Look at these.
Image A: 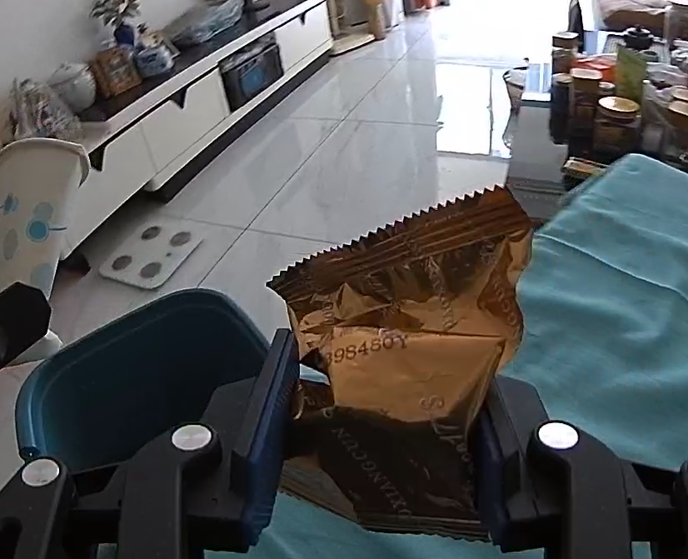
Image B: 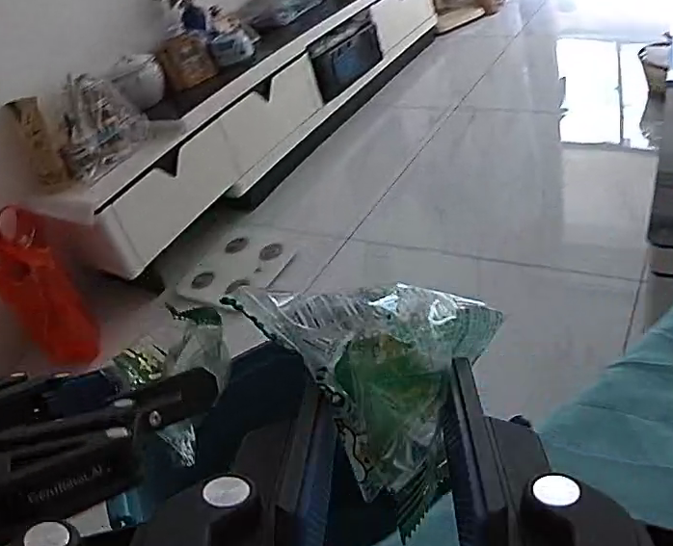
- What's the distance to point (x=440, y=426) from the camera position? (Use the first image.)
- About 0.09 metres
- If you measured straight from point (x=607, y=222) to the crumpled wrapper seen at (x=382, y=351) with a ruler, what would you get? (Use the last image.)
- About 1.49 metres
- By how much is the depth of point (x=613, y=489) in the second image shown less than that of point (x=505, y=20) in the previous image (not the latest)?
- 2.90 metres
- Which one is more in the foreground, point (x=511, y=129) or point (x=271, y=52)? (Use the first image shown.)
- Point (x=511, y=129)
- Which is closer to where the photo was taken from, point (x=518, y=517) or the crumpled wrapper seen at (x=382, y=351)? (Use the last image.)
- Point (x=518, y=517)
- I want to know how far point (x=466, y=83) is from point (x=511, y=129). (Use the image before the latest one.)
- About 0.55 metres
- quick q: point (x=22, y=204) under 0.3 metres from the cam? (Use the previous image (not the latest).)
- Yes
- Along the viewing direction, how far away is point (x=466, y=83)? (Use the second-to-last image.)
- About 2.35 metres
